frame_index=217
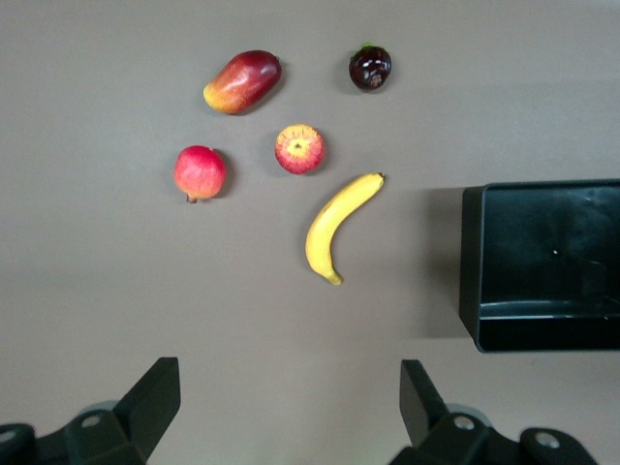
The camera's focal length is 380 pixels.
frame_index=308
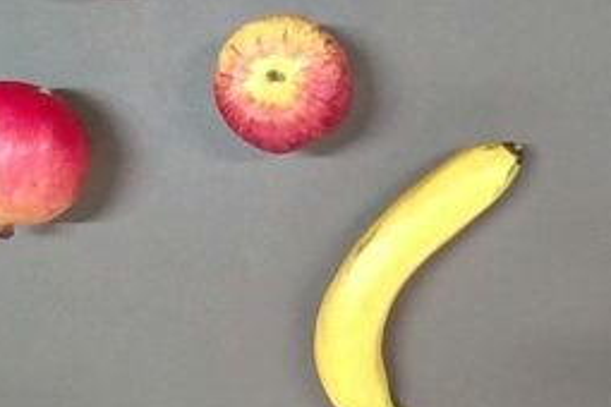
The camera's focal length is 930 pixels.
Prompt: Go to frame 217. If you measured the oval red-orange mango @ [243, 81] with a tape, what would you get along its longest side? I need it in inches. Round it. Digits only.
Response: 4

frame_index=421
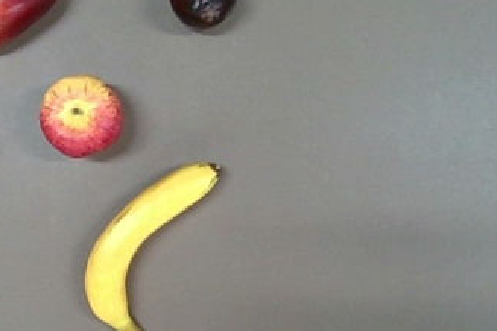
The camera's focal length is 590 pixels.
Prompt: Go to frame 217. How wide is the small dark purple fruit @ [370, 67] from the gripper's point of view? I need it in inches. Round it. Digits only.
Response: 2

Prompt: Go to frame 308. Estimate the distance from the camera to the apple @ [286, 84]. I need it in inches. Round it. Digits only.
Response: 19

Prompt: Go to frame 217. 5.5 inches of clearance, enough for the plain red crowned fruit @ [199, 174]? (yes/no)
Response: Yes

